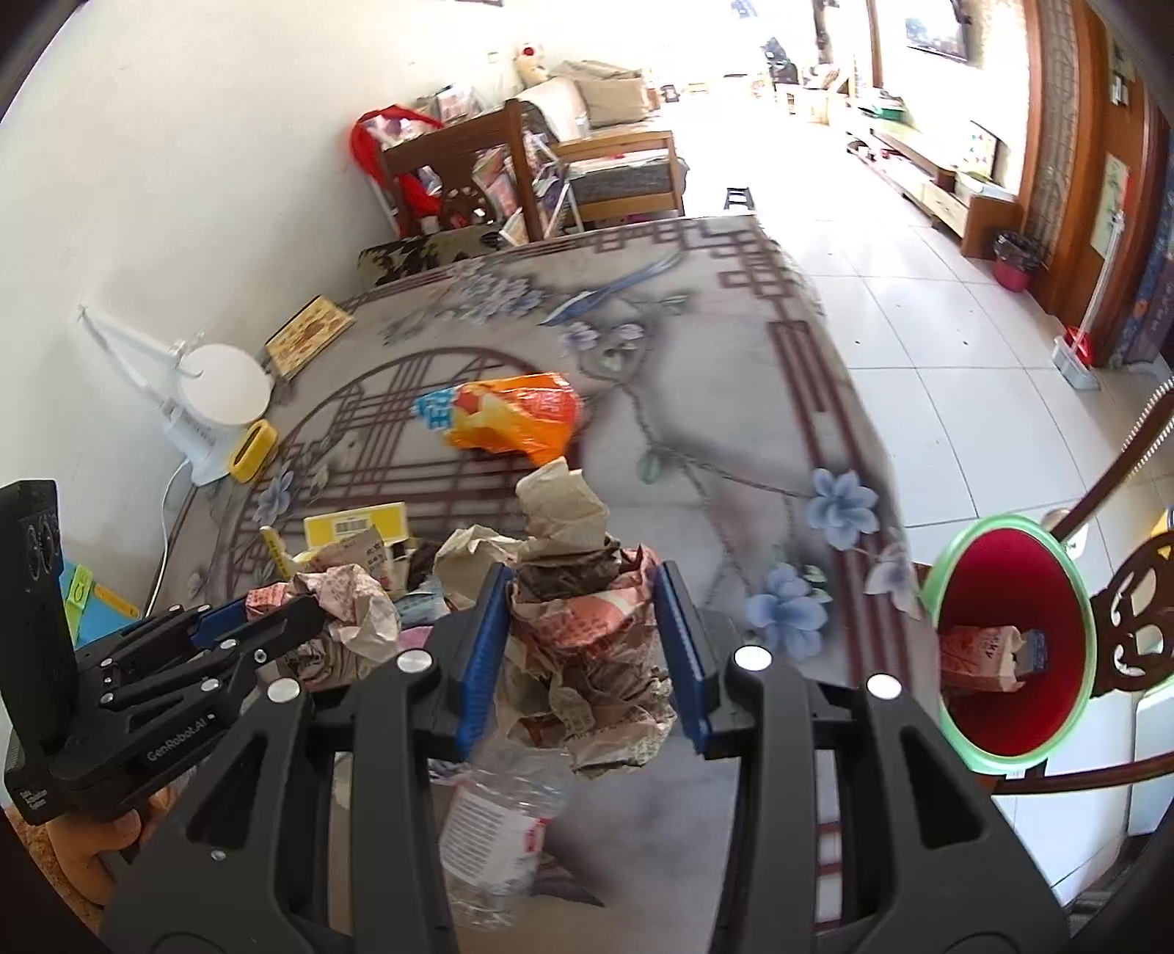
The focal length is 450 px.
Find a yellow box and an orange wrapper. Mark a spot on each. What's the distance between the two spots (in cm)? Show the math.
Yellow box: pixel (389, 518), depth ≈ 33.5 cm
Orange wrapper: pixel (532, 412), depth ≈ 36.3 cm
Difference across the image ≈ 14.2 cm
Depth difference = 36.3 − 33.5 = 2.8 cm
Distance = √(difference across the image² + depth difference²) = √(14.2² + 2.8²) = 14.5 cm
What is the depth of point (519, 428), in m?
0.352
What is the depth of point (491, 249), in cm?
78.4
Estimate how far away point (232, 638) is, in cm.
12.3
